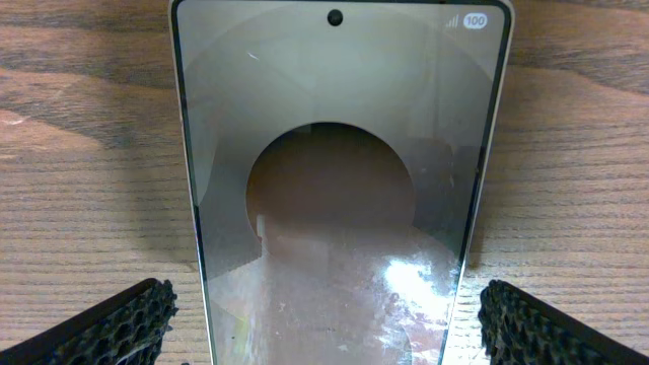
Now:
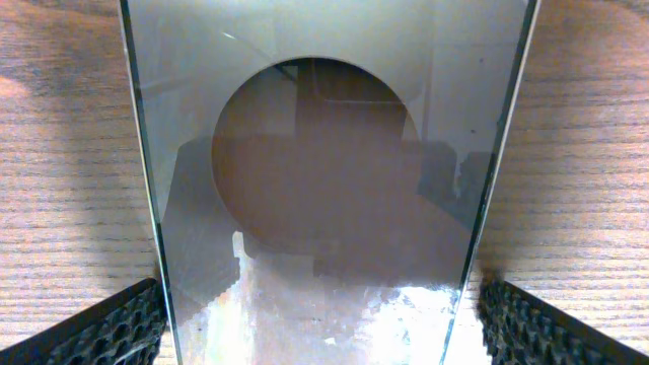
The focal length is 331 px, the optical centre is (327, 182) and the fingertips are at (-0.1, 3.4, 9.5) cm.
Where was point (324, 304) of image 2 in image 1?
[337, 316]
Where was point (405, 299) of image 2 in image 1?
[405, 312]
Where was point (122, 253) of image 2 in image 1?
[167, 273]
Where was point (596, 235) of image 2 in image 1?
[571, 256]
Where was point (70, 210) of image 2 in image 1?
[128, 238]
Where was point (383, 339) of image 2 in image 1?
[388, 346]
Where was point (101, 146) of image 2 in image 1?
[156, 187]
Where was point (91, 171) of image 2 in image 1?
[146, 207]
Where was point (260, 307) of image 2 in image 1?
[283, 319]
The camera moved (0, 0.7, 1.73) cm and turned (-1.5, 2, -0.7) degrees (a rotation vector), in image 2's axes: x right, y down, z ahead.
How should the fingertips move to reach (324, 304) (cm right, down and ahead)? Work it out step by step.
Same point in image 1: (337, 316)
Lens distortion: small
Corrected for the turn = (337, 316) rotated by (1.5, -2, 0.7) degrees = (324, 306)
Shift in y = 306 - 304 = 2 px, too small to triangulate
Depth by eye: about 9.6 cm
Right of the camera = (x - centre x) * depth / focal length = (324 - 327) * 9.6 / 331 = -0.1 cm
Down from the camera = (y - centre y) * depth / focal length = (304 - 182) * 9.6 / 331 = 3.5 cm
Offset = (right, down, depth) - fingertips = (-0.1, 3.5, 9.6) - (-0.1, 3.4, 9.5) = (0.0, 0.1, 0.1) cm
Is that point where the fingertips would close? yes
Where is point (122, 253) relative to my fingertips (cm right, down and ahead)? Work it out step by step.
Same point in image 1: (167, 273)
Lens distortion: small
Corrected for the turn = (167, 273) rotated by (1.5, -2, 0.7) degrees = (153, 263)
Shift in x = 153 - 122 = 31 px
Pixels from centre = 153 - 327 = -174 px
Depth = (focal length * move right - pixels from centre * move ahead) / shift = (331 * 0 - (-174) * 1.73) / 31 = (0 - (-301.02)) / 31 = 301.02 / 31 = 9.7 cm
Right of the camera = (x - centre x) * depth / focal length = (122 - 327) * 9.7 / 331 = -6.0 cm
Down from the camera = (y - centre y) * depth / focal length = (253 - 182) * 9.7 / 331 = 2.1 cm
Offset = (right, down, depth) - fingertips = (-6.0, 2.1, 9.7) - (-0.1, 3.4, 9.5) = (-5.9, -1.3, 0.2) cm
Is that point where the fingertips would close? no
